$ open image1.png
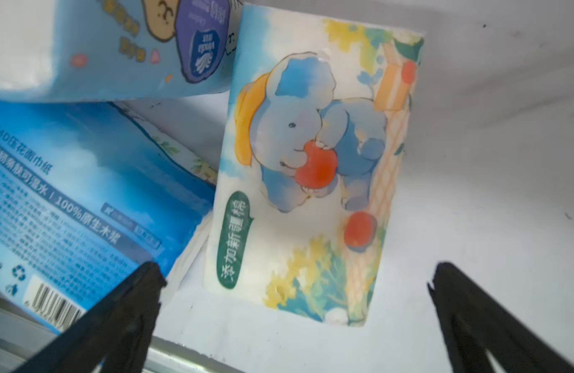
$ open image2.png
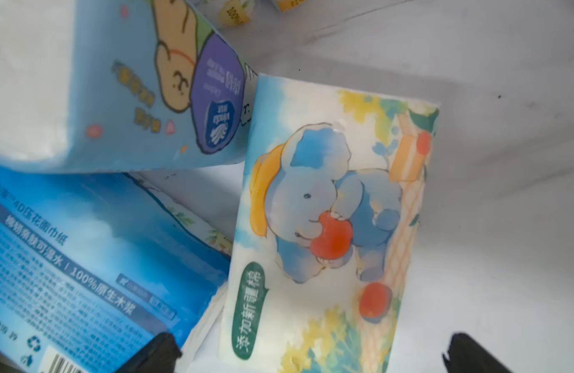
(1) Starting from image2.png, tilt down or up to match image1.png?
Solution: Down.
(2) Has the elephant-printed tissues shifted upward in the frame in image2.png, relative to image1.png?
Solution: No.
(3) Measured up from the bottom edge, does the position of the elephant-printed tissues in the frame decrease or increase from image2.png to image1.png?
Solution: Increase.
